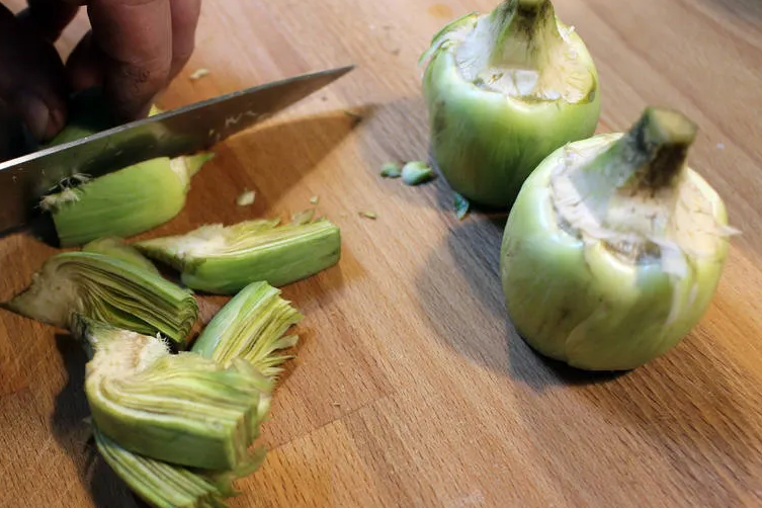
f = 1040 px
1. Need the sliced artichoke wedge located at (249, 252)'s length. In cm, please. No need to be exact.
~7 centimeters.
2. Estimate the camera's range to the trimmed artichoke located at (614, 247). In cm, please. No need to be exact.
~30 centimeters.
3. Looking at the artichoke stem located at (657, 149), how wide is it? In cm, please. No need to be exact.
~2 centimeters.
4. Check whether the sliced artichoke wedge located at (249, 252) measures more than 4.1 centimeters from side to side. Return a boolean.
False
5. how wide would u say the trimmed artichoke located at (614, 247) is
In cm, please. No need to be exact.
~6 centimeters.
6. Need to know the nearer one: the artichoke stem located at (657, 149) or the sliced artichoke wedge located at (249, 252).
The artichoke stem.
